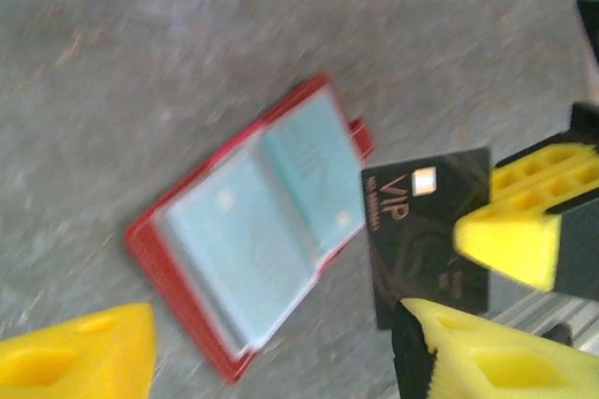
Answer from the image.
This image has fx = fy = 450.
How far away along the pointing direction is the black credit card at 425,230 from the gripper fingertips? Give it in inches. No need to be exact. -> 4 in.
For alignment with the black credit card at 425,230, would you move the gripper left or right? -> Right.
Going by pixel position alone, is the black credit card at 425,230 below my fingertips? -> No.
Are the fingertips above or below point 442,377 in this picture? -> Above.
